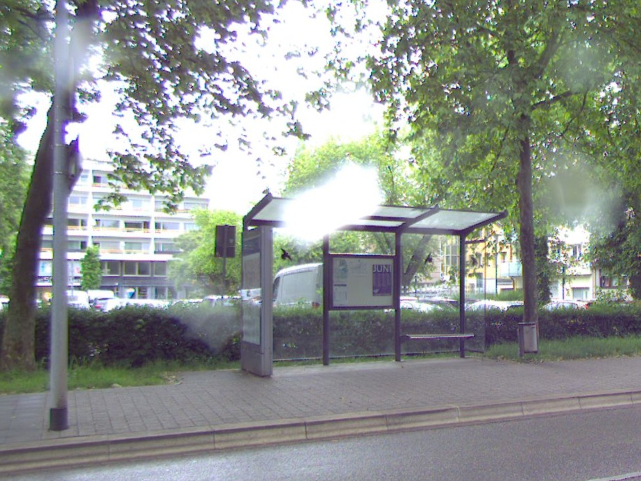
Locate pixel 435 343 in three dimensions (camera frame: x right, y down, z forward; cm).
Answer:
(272, 233, 1587)

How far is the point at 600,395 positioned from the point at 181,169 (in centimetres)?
1125

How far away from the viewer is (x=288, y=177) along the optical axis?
153 feet

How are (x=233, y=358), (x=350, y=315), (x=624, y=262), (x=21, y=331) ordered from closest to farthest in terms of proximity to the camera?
(x=21, y=331), (x=233, y=358), (x=350, y=315), (x=624, y=262)

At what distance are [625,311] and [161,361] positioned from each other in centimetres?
1241

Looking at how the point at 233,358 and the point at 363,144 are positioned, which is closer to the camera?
the point at 233,358

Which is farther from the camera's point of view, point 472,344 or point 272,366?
point 472,344

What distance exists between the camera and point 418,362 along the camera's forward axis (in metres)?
11.9

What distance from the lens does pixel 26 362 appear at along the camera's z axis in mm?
11823

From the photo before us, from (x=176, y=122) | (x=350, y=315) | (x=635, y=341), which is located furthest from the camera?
(x=176, y=122)

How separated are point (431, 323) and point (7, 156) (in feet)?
154

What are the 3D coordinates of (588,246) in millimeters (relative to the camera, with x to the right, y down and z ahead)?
(10212, 182, 24817)

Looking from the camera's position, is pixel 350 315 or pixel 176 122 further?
pixel 176 122

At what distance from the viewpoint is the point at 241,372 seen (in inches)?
444

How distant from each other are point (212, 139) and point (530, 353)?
7.11 m

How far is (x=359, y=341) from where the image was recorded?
15.8 meters

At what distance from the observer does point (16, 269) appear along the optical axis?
39.6 feet

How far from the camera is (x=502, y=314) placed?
16590 millimetres

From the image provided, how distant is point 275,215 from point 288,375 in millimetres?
3161

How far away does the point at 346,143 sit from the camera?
41.7m

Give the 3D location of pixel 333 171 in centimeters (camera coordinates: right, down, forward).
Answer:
(92, -408, 4313)

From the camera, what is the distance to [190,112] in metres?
14.9

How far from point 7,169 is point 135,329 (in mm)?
46276
